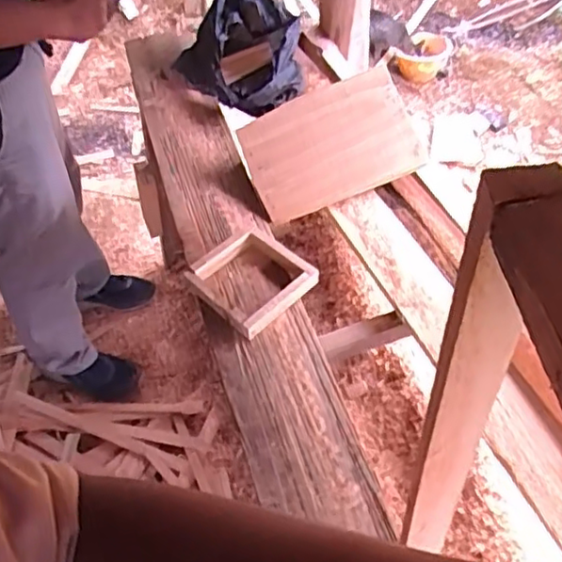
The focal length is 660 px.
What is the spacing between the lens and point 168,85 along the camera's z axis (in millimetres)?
1254

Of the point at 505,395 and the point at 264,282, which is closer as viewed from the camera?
the point at 505,395

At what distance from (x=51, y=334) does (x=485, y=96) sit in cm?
199.1

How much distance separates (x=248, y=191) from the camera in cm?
118.5

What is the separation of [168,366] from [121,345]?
14.7 centimetres

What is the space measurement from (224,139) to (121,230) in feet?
2.931

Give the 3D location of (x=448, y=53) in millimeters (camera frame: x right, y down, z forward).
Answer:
(676, -923, 2686)

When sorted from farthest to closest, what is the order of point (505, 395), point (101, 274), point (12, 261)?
point (101, 274)
point (12, 261)
point (505, 395)

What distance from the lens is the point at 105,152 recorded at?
2183mm

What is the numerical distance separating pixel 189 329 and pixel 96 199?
0.625 m

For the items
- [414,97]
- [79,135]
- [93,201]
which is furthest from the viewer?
[414,97]

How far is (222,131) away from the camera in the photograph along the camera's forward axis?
1.221 metres

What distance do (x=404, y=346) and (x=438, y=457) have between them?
2.494 feet

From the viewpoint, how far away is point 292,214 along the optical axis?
3.637 ft

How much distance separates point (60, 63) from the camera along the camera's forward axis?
2237mm

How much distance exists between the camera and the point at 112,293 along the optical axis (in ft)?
5.816

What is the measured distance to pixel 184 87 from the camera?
1279mm

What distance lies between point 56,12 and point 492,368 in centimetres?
81.1

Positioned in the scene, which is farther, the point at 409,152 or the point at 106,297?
the point at 106,297

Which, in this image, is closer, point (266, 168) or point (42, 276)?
point (266, 168)

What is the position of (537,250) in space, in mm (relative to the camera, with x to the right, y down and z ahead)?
(117, -14, 306)

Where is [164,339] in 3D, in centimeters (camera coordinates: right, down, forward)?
(-30.9, 15.4, 171.5)

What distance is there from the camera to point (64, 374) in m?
1.644
